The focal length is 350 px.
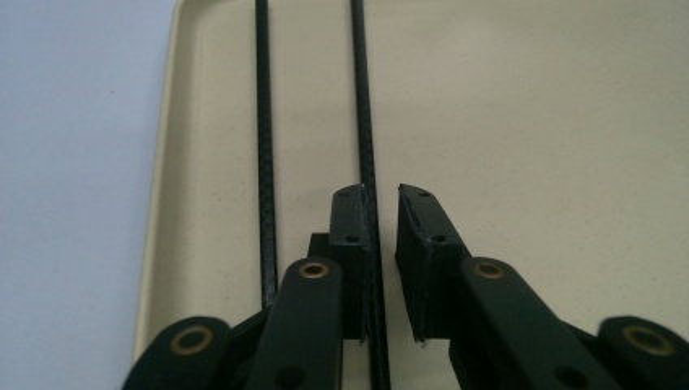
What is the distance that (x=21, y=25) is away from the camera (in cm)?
16.7

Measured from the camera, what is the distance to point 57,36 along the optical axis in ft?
0.538

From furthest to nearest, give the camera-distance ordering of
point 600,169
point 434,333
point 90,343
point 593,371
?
point 600,169 → point 90,343 → point 434,333 → point 593,371

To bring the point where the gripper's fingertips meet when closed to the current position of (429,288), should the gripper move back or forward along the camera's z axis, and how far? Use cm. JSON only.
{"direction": "back", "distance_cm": 4.1}

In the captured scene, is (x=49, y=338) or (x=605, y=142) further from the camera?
(x=605, y=142)

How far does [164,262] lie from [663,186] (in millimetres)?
180

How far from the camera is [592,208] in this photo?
0.127 meters

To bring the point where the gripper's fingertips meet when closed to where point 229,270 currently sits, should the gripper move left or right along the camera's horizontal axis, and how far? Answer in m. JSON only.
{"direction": "left", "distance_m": 0.046}

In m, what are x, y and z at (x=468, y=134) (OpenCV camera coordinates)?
(0.050, -0.025, 0.142)

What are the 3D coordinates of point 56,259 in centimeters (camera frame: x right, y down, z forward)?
(-9.2, 2.0, 11.1)

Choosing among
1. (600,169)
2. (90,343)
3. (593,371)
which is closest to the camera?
(593,371)

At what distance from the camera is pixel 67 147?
13.3 cm

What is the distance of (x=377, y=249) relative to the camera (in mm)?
102

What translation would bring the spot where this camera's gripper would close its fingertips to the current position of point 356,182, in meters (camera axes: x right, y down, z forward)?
(-0.005, -0.012, 0.016)

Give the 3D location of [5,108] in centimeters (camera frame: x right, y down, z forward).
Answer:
(-13.6, -3.5, 14.1)

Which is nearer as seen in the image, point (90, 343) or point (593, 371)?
point (593, 371)

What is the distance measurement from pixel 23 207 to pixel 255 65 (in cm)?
10.0

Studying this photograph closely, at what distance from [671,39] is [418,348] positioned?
211mm

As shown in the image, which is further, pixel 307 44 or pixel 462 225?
pixel 307 44

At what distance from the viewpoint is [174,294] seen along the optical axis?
0.343ft

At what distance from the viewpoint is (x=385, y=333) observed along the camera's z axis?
0.302 feet

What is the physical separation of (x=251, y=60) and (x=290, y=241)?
0.089 m

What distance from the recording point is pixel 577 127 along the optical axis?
0.147m

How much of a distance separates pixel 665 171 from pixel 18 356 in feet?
0.742

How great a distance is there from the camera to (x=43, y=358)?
0.097 m

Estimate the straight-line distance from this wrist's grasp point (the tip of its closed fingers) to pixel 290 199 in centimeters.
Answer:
3.1

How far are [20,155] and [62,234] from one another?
4.2 centimetres
